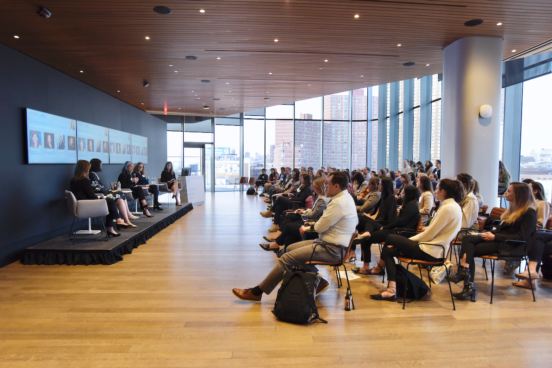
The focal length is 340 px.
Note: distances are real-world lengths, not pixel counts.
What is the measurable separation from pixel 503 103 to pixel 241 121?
37.3ft

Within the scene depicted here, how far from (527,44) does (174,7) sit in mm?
6136

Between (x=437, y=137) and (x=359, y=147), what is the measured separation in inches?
221

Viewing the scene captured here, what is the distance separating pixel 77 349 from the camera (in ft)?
8.46

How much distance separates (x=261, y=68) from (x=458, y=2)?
418cm

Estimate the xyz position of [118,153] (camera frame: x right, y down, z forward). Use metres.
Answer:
(-4.55, -0.89, 9.75)

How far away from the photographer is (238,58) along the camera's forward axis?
680 centimetres

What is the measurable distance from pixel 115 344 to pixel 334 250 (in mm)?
2055

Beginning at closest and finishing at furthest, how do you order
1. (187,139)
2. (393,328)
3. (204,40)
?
(393,328) < (204,40) < (187,139)

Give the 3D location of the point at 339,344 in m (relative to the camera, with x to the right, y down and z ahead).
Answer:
(0.50, 1.27, 2.67)

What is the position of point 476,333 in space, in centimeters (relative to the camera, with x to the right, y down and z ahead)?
(169, 127, 285)

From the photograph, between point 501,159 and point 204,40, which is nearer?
point 204,40

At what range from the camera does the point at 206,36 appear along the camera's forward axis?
553 centimetres

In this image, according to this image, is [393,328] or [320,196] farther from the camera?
[320,196]

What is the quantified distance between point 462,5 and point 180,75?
6.03 metres

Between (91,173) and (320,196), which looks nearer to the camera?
(320,196)

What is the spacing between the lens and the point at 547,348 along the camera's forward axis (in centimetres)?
263

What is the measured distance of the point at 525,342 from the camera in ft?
8.86

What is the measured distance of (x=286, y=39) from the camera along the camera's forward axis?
571 centimetres

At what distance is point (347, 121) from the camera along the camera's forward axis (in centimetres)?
1750

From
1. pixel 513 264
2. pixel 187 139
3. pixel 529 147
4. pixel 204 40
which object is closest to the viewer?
pixel 513 264

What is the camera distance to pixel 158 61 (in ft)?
22.5

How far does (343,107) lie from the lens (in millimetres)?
17453
